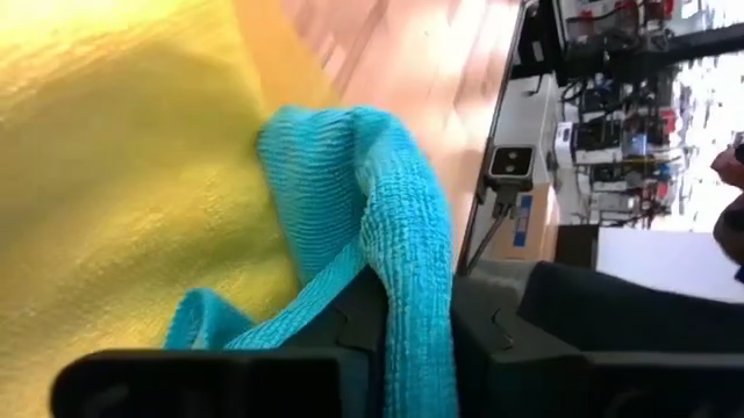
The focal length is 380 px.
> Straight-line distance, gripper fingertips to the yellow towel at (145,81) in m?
Around 0.112 metres.
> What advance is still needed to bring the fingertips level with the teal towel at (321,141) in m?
Around 0.037 metres.
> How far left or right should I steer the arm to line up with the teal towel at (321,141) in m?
0.029 metres left.
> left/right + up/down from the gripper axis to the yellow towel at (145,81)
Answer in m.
0.090 metres left, 0.054 metres up.
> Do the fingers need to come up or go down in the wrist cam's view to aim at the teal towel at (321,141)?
Up.
